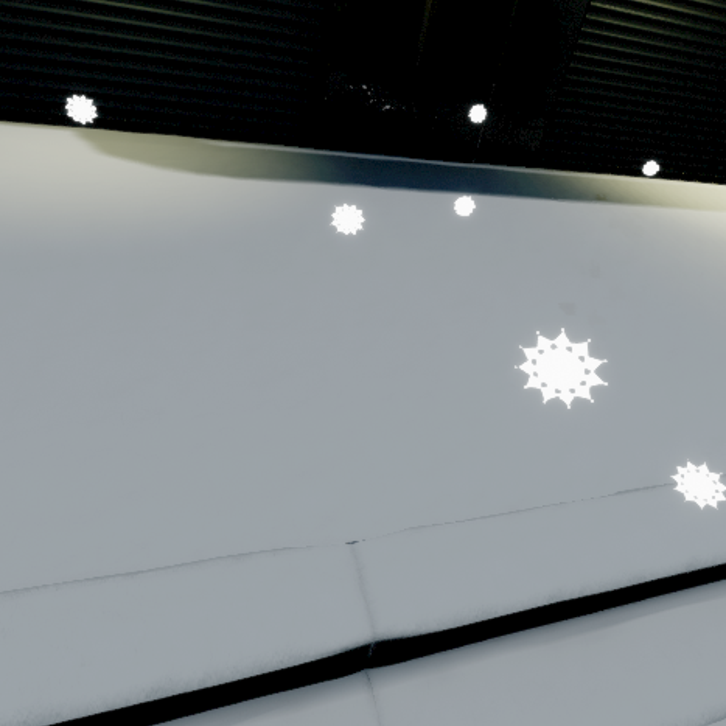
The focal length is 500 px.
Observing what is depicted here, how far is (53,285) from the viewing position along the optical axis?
2830mm

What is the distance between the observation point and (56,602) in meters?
1.53

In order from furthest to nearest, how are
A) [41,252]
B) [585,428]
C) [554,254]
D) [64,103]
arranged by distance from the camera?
[64,103] → [554,254] → [41,252] → [585,428]

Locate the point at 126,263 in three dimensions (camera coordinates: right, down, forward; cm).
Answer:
(-147, -63, 314)

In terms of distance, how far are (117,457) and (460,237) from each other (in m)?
3.28

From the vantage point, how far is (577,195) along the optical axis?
588 cm

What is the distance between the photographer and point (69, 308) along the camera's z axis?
2.69m

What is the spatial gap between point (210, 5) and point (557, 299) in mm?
4681

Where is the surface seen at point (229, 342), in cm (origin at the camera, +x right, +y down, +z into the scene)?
(-70, -11, 264)

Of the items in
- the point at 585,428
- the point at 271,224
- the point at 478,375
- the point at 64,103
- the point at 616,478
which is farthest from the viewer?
the point at 64,103

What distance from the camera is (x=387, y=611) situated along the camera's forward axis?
1636 millimetres

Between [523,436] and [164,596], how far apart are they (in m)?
1.66

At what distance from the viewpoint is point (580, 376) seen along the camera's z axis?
1.17m

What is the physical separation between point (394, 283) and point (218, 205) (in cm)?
168

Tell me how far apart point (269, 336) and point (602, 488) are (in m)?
1.81

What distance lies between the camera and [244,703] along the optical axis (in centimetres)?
158

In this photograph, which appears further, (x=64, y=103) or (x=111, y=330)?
(x=64, y=103)

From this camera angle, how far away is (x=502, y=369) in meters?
2.80

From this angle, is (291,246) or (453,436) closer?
(453,436)

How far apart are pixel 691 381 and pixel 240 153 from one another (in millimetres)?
4588

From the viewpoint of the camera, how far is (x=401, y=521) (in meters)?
1.93

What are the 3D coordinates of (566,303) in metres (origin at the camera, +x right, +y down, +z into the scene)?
(1.49, -0.43, 3.56)

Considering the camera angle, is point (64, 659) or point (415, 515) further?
point (415, 515)
